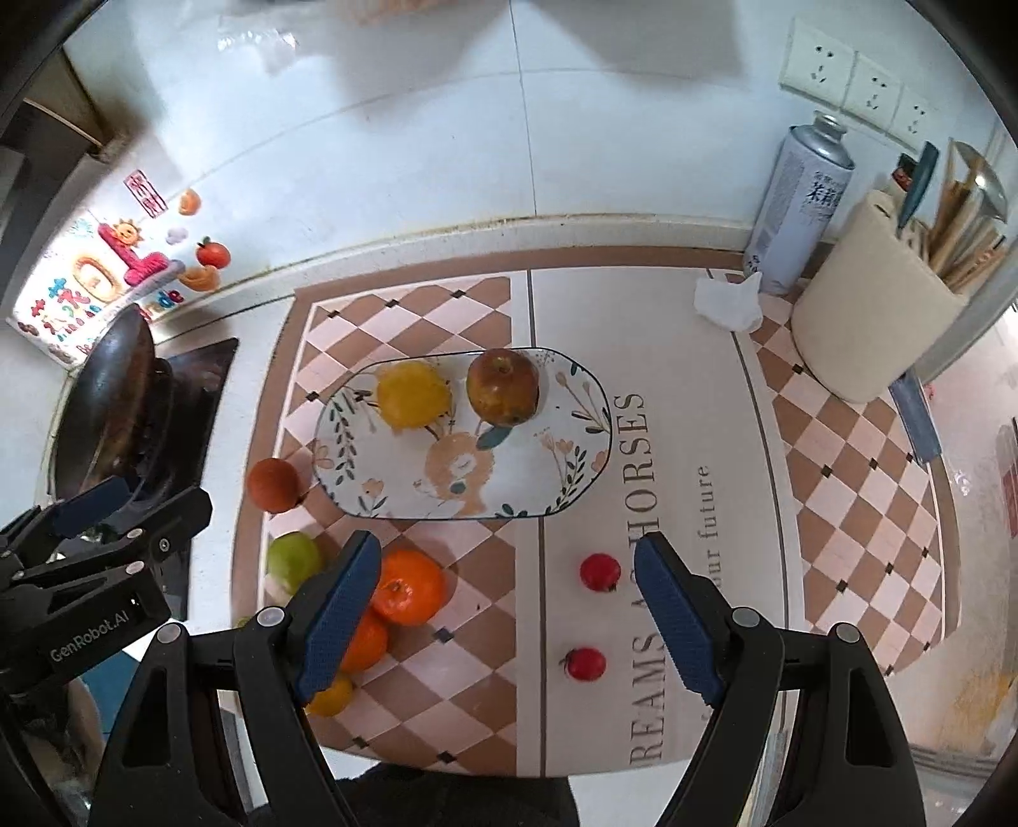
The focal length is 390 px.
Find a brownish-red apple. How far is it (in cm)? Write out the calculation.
Pixel: (503, 387)
Opposite edges: (502, 348), (502, 426)
Size in the image = 426 - 348 = 78 px
Actual size ≈ 6.5 cm
Depth = focal length · actual size / size in the image = 390 · 6.5 / 78 = 32.5 cm
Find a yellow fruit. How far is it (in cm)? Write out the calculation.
Pixel: (414, 393)
Opposite edges: (376, 403), (448, 385)
Size in the image = √((448 - 376)² + (403 - 385)²) = 74 px
Actual size ≈ 6.6 cm
Depth = focal length · actual size / size in the image = 390 · 6.6 / 74 = 34.8 cm
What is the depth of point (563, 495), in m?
0.318
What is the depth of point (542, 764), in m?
0.247
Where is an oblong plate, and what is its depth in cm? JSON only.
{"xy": [573, 439], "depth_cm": 34.7}
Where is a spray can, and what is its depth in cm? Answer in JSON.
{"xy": [799, 210], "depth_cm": 27.7}
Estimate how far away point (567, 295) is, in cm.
42.4
